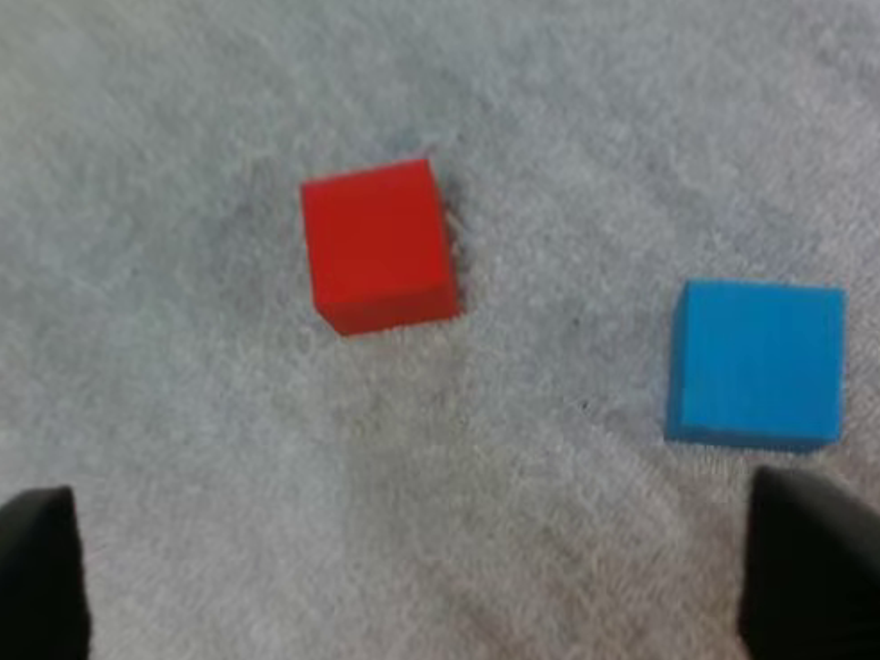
Horizontally in the camera view, the space between the blue cube near <759, 362> and the red cube near <380, 247> lies on which side of the red cube near <380, 247>, right or left? right
Suppose the red cube near <380, 247> gets packed so it sits right over the blue cube near <759, 362>. In the photo, does the red cube near <380, 247> move right or left? right
